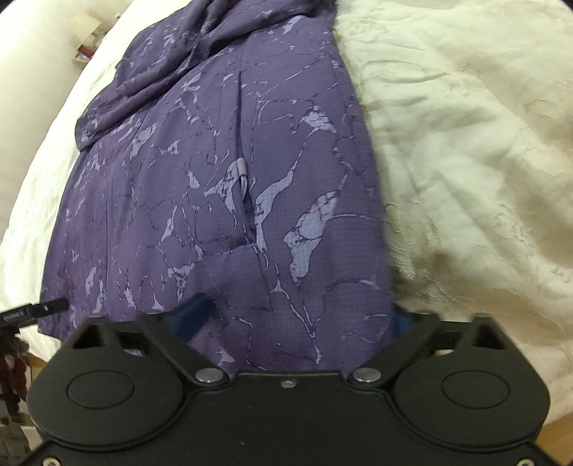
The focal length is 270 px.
Estimate how far the surface at column 131, row 52 lies from the surface at column 288, row 199 in the physical scene. (in m) Answer in JSON.
Answer: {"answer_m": 0.446}
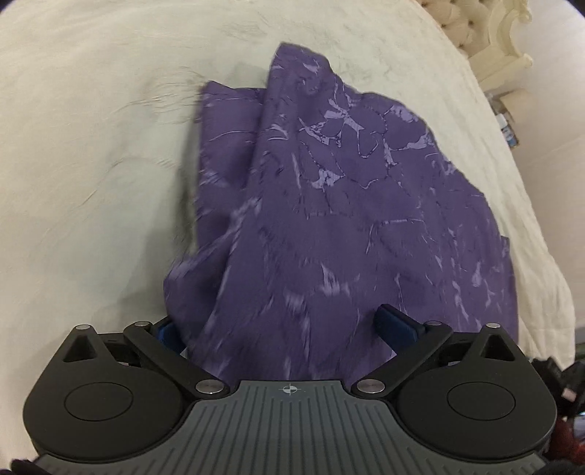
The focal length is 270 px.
Estimate how far the surface at column 131, row 279 lies from the surface at column 64, row 244 in the physical scene. (in m) Answer in JSON.
Answer: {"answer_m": 0.033}
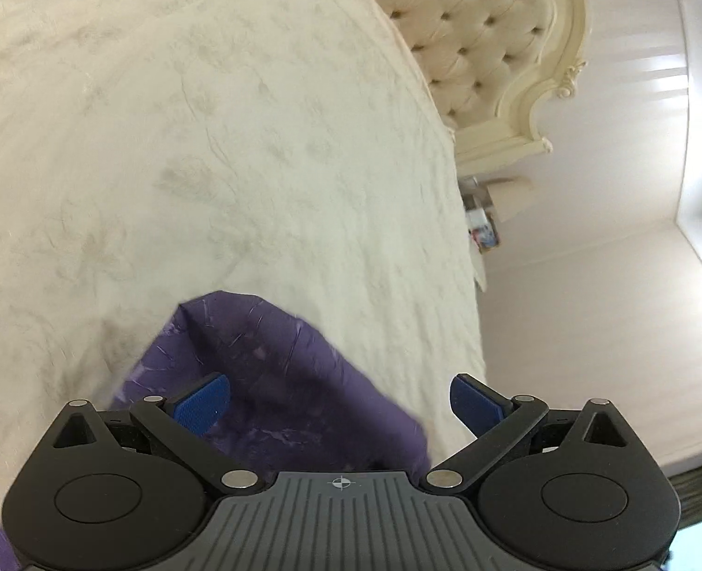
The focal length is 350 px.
Estimate how far the surface at column 231, row 178 lies from the surface at column 519, row 99 in the physical scene. (in m) Answer in JSON.
Answer: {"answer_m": 1.098}
